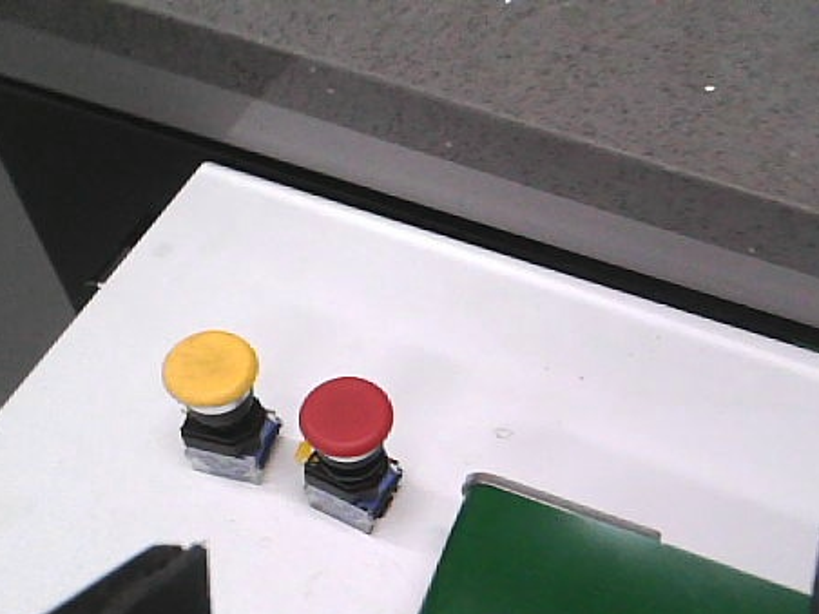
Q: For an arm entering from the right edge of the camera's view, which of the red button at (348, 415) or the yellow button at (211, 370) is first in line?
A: The red button.
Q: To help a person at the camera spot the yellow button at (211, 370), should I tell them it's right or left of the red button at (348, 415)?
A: Left.
